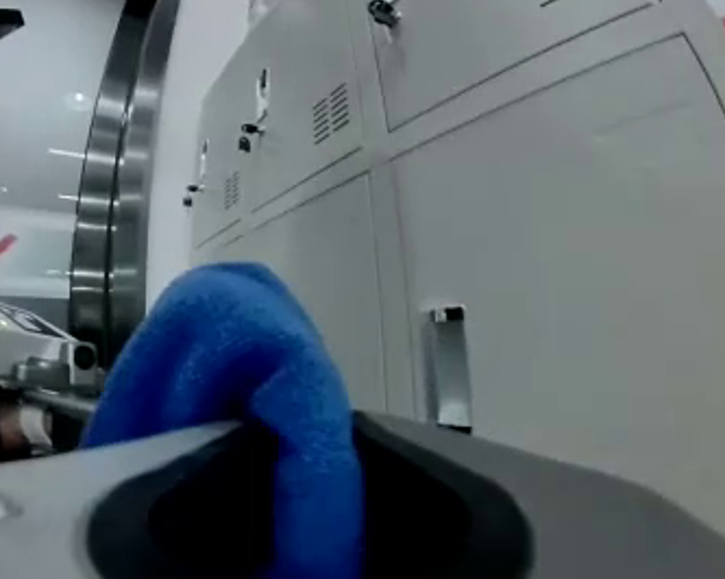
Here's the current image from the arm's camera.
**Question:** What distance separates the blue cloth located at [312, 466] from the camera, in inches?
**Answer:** 3.3 in

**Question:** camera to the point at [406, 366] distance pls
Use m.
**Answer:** 0.297 m

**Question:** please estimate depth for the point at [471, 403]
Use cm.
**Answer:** 25.3 cm

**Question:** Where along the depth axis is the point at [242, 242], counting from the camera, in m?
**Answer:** 0.524 m

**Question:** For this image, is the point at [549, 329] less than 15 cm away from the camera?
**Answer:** nope

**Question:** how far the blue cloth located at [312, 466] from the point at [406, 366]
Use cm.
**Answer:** 21.9 cm

